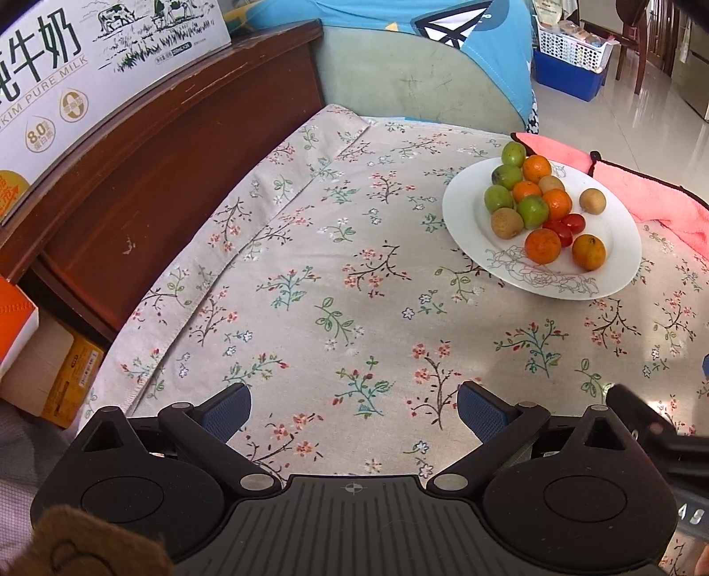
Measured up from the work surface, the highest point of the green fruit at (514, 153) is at 3.7 centimetres.
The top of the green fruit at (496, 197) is 2.8 centimetres above the work surface.
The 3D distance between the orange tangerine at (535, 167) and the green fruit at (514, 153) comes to 2.9 centimetres.
